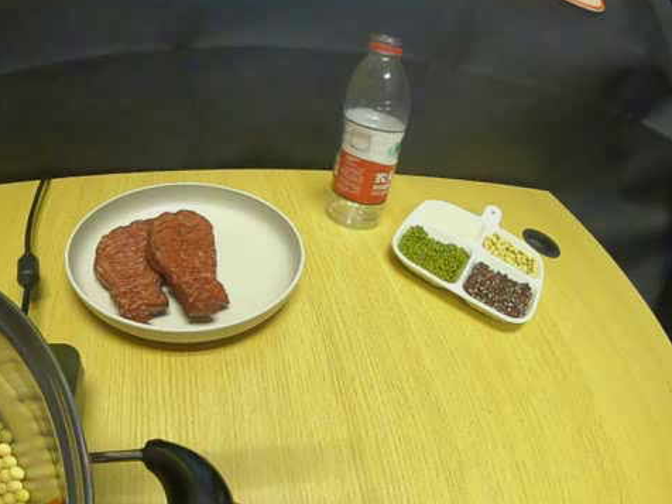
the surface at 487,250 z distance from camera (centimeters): 49
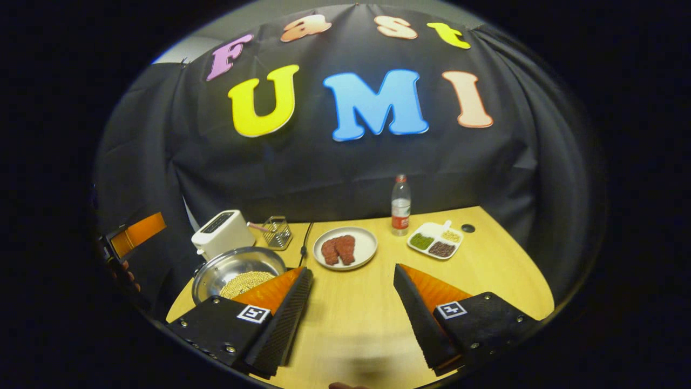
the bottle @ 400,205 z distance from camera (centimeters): 53
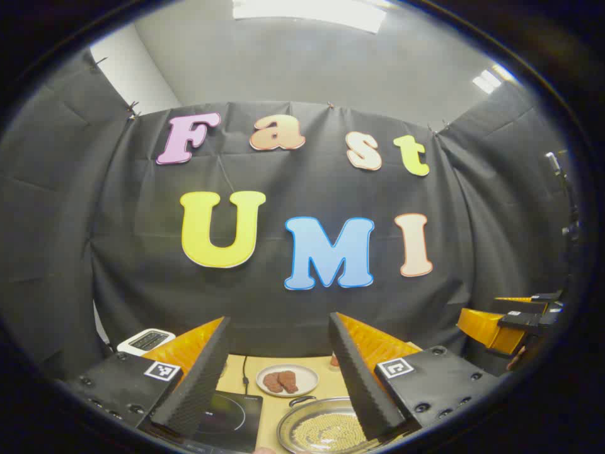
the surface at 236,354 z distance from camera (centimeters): 65
